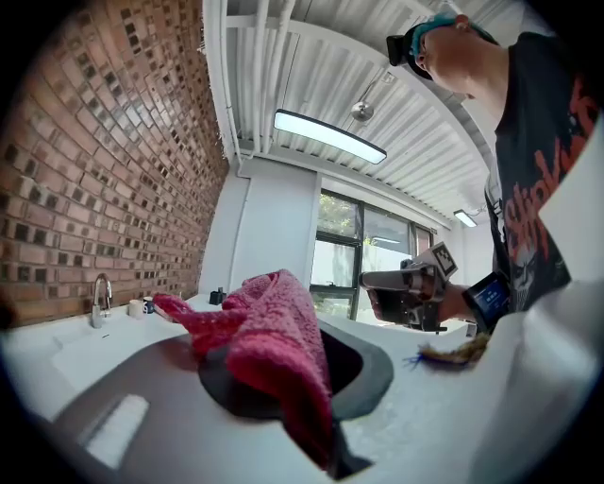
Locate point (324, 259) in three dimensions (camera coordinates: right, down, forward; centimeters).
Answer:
(31.6, 33.0, 227.0)

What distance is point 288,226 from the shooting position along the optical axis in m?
1.881

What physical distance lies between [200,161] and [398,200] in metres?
3.109

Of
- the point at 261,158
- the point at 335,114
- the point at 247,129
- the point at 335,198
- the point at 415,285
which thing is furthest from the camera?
the point at 335,198

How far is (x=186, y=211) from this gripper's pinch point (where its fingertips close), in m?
1.437

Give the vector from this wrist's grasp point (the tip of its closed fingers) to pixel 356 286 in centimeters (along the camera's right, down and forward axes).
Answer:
(87.5, 76.6, 218.5)

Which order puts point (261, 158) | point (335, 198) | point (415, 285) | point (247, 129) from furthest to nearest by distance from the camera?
1. point (335, 198)
2. point (261, 158)
3. point (247, 129)
4. point (415, 285)

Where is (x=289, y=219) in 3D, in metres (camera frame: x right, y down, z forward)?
(-0.206, -0.259, 1.901)

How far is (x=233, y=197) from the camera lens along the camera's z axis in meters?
1.773

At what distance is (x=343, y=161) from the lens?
2069mm

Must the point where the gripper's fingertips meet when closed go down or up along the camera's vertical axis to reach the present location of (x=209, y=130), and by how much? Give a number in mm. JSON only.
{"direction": "up", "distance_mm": 1079}

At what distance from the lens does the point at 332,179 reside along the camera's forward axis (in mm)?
2167

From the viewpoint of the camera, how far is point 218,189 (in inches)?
63.90

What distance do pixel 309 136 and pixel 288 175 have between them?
826mm

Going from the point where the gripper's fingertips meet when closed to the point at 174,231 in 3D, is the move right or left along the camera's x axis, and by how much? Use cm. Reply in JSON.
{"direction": "left", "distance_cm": 105.5}

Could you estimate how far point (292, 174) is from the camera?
2.042m

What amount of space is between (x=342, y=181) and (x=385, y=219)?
1.370 metres

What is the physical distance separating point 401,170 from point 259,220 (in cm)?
234.3

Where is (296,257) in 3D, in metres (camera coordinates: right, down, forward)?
(-0.100, 0.241, 1.836)

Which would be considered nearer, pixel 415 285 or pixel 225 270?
pixel 415 285

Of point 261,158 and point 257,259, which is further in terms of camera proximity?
point 261,158

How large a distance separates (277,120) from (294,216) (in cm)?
116.2

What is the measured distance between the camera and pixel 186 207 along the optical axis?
3.373ft

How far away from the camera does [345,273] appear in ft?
7.654

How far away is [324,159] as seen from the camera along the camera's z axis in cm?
208.2

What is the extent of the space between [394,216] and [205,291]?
3.666 meters
